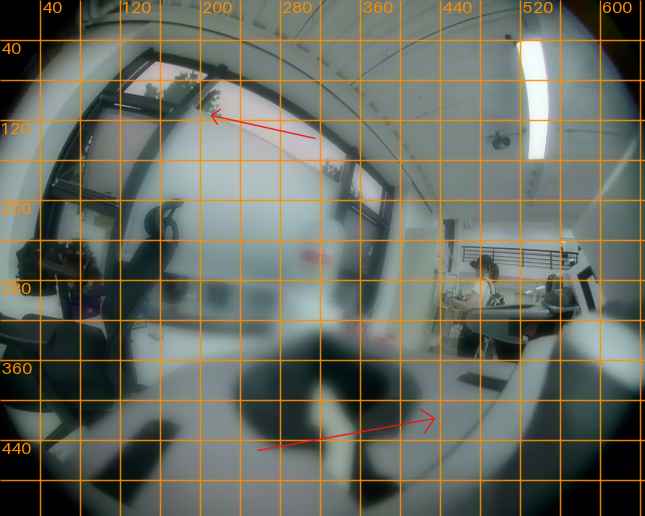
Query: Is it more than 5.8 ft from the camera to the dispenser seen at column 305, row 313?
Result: No.
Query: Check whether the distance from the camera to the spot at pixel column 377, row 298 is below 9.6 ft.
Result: Yes.
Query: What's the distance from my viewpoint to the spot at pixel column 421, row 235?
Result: 5.4 ft.
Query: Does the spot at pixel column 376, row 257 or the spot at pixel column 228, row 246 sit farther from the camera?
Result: The spot at pixel column 376, row 257.
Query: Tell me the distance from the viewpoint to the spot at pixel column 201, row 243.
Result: 3.0 ft.
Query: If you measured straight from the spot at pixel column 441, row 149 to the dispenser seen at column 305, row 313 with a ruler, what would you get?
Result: 8.1 ft.
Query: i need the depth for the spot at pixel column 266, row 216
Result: 3.8 ft.
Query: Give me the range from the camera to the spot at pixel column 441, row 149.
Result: 4.7 ft.
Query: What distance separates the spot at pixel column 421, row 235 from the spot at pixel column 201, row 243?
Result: 7.3 ft.
